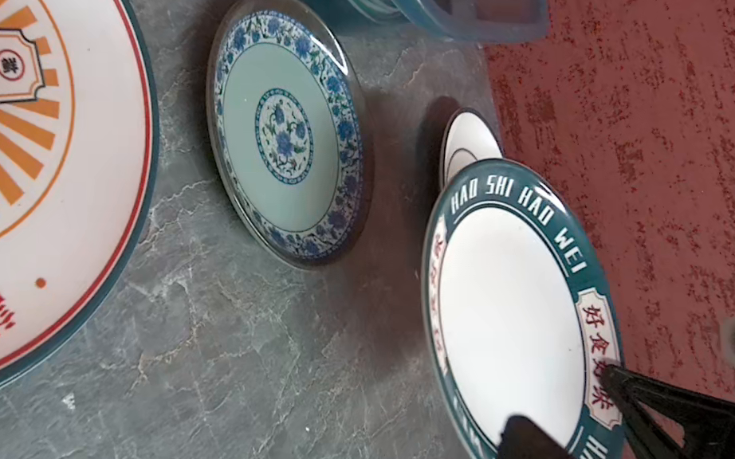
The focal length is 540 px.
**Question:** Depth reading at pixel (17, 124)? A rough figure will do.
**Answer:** 0.17 m

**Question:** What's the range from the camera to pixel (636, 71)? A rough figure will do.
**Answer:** 0.68 m

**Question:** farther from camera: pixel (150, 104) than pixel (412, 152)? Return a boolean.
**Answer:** False

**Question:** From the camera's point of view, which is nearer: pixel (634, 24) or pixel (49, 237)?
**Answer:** Pixel (49, 237)

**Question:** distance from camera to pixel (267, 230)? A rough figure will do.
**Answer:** 0.28 m

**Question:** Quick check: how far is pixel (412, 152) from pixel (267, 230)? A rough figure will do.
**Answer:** 0.21 m

